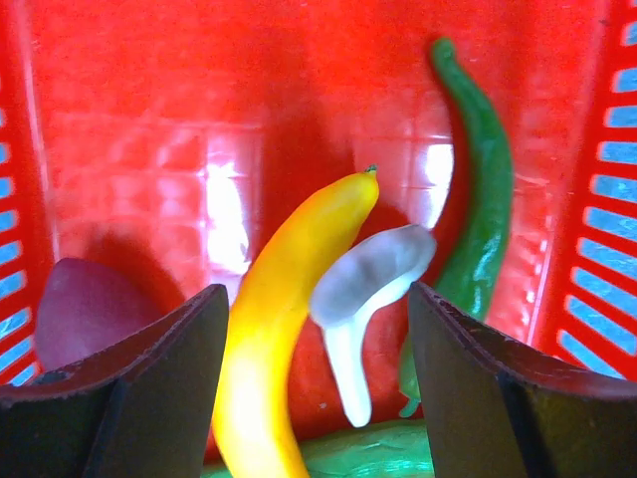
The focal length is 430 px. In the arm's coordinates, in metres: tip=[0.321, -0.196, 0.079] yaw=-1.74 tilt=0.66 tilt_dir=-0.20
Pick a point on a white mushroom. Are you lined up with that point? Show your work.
White mushroom: pixel (371, 274)
Spot straight below the gripper: (316, 281)
Error right in the image ~ 0.021 m
Error up in the image ~ 0.003 m
Image right, in the arm's axes = (cos(yaw), sin(yaw)) = (cos(-1.74), sin(-1.74)) = (-0.168, -0.986)
Image up, in the arm's axes = (-sin(yaw), cos(yaw)) = (0.986, -0.168)
Move = error right * image right + error up * image up = 0.021 * (-0.168, -0.986) + 0.003 * (0.986, -0.168) = (-0.001, -0.021) m
Target = tip + move = (0.321, -0.196) + (-0.001, -0.021) = (0.320, -0.217) m
Distance to move = sqrt((-0.001)**2 + (-0.021)**2) = 0.021 m
Lined up (within 0.02 m)? 0.021 >= 0.02, so no
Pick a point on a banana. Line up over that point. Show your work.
Banana: pixel (292, 289)
Spot straight below the gripper: (316, 281)
Error right in the image ~ -0.010 m
Error up in the image ~ -0.004 m
Image right, in the arm's axes = (cos(yaw), sin(yaw)) = (cos(-1.74), sin(-1.74)) = (-0.168, -0.986)
Image up, in the arm's axes = (-sin(yaw), cos(yaw)) = (0.986, -0.168)
Move = error right * image right + error up * image up = -0.010 * (-0.168, -0.986) + (-0.004) * (0.986, -0.168) = (-0.002, 0.011) m
Target = tip + move = (0.321, -0.196) + (-0.002, 0.011) = (0.319, -0.185) m
Distance to move = sqrt((-0.002)**2 + 0.011**2) = 0.011 m
Lined up before the move (within 0.02 m)? 0.011 < 0.02, so yes
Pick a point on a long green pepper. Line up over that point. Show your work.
Long green pepper: pixel (481, 199)
Spot straight below the gripper: (316, 281)
Error right in the image ~ 0.072 m
Error up in the image ~ 0.026 m
Image right, in the arm's axes = (cos(yaw), sin(yaw)) = (cos(-1.74), sin(-1.74)) = (-0.168, -0.986)
Image up, in the arm's axes = (-sin(yaw), cos(yaw)) = (0.986, -0.168)
Move = error right * image right + error up * image up = 0.072 * (-0.168, -0.986) + 0.026 * (0.986, -0.168) = (0.014, -0.075) m
Target = tip + move = (0.321, -0.196) + (0.014, -0.075) = (0.335, -0.271) m
Distance to move = sqrt(0.014**2 + (-0.075)**2) = 0.076 m
Lined up before the move (within 0.02 m)? 0.076 >= 0.02, so no
